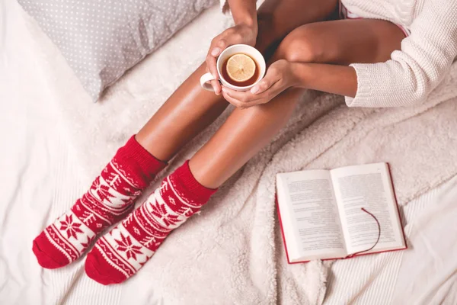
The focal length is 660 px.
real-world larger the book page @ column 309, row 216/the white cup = book page
